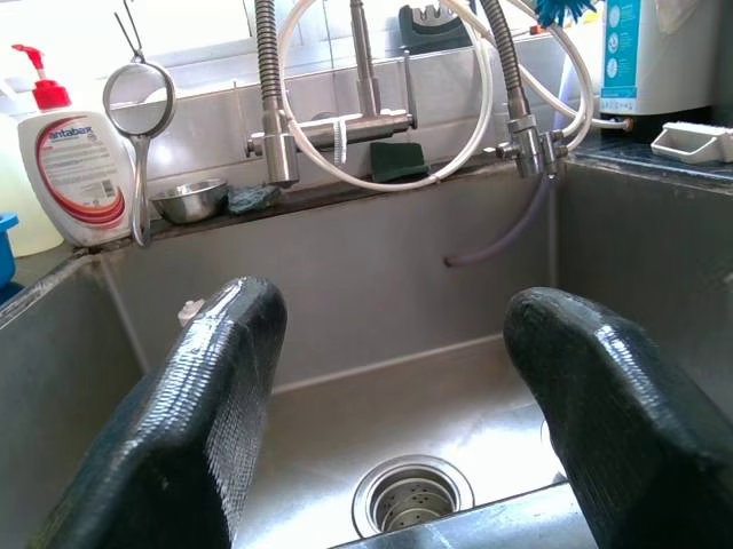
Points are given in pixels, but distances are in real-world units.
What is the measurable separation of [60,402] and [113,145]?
251 millimetres

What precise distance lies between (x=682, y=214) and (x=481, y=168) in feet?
0.700

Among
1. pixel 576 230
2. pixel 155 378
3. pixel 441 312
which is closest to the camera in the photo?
pixel 155 378

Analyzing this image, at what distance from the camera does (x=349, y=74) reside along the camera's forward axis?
0.506 metres

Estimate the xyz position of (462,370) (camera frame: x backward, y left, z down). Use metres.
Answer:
(-0.553, -0.110, 0.121)

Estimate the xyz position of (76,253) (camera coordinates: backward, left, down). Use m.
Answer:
(-0.456, 0.295, -0.017)

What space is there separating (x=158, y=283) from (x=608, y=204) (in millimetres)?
473

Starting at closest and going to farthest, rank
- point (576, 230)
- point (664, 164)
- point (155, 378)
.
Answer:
point (155, 378) < point (664, 164) < point (576, 230)

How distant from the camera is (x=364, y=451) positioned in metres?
0.468

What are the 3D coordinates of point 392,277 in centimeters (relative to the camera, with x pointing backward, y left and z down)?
(-54.6, -2.5, 0.8)

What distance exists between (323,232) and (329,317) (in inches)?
4.13

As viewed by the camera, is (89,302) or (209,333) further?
(89,302)

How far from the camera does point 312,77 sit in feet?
1.679

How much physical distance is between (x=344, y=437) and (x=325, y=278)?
0.580ft

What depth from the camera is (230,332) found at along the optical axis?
0.070 metres

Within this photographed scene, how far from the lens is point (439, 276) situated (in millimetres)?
556

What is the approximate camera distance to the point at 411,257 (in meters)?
0.542

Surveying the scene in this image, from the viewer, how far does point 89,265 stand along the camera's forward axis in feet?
1.503

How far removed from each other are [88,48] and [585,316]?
589 millimetres

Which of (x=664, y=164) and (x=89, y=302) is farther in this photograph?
(x=89, y=302)

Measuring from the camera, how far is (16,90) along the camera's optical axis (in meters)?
0.444

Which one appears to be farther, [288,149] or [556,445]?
[288,149]

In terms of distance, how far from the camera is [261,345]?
8.1 centimetres
